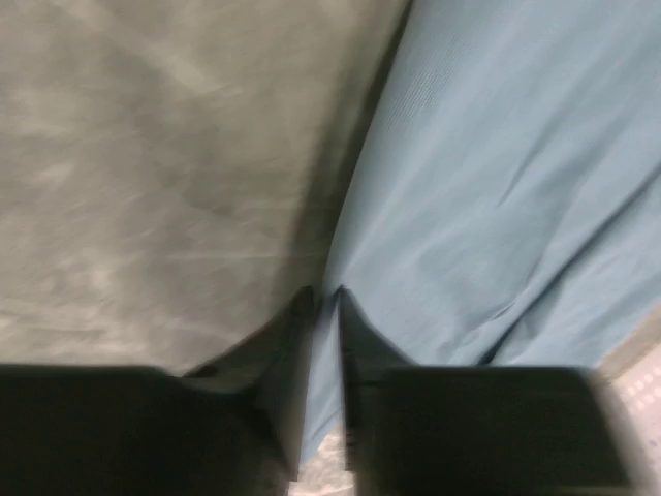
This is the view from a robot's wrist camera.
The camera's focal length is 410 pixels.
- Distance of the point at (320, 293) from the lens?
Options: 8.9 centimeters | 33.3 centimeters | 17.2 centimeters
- 17.2 centimeters
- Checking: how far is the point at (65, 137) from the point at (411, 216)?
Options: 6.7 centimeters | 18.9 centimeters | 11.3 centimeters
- 11.3 centimeters
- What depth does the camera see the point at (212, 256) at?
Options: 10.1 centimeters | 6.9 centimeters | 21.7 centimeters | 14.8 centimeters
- 14.8 centimeters
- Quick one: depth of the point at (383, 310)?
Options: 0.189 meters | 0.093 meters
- 0.189 meters
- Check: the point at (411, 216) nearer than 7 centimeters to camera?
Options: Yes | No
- No
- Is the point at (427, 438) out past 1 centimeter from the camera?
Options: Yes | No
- Yes
